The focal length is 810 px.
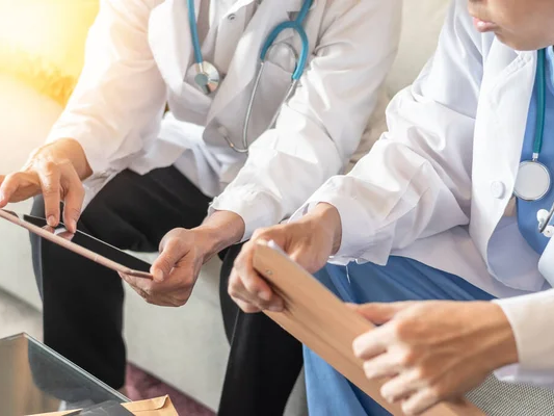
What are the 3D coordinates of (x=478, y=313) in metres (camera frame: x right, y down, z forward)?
(0.17, 0.09, 0.70)

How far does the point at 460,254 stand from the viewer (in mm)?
1037

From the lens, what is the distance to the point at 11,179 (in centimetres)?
114

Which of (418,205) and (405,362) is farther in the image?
(418,205)

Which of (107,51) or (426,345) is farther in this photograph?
(107,51)

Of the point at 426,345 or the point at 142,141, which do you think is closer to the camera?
the point at 426,345

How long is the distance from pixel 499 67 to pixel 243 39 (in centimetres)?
44

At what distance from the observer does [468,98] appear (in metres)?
1.07

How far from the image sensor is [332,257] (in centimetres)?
100

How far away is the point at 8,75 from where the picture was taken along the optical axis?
69.9 inches

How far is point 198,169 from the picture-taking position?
4.58 ft

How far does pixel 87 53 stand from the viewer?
142 cm

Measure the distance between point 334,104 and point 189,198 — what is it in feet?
1.03

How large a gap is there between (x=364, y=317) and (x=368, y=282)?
0.98ft

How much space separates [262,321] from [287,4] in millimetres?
493

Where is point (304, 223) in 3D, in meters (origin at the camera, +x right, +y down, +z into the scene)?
(0.03, 0.02, 0.93)

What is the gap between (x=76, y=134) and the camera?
4.19ft

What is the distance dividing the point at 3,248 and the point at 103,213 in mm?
499

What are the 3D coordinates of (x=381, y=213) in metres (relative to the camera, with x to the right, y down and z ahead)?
(0.13, 0.01, 1.00)

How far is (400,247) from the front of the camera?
1025mm

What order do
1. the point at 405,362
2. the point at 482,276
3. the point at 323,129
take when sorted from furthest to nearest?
the point at 323,129 → the point at 482,276 → the point at 405,362

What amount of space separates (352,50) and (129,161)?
43 centimetres

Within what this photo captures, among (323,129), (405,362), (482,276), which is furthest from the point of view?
(323,129)
